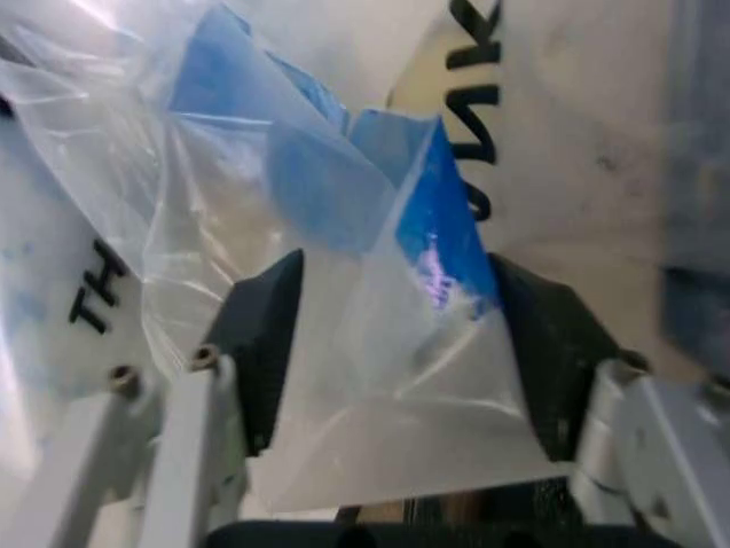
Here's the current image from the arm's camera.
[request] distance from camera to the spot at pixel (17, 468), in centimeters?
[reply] 23.1 cm
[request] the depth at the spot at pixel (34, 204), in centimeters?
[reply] 20.3 cm
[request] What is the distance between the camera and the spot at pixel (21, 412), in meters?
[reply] 0.215 m
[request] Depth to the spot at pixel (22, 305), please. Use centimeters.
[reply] 20.6 cm
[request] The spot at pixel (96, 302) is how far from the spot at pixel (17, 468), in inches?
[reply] 3.6 in
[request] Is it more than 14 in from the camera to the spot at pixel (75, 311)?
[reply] no
